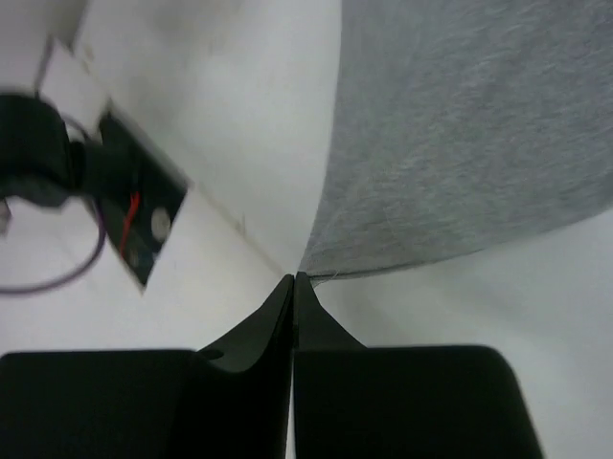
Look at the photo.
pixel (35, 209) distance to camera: 56 cm
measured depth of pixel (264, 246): 31 cm
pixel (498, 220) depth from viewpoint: 21 cm
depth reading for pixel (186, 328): 35 cm
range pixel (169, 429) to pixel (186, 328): 34 cm
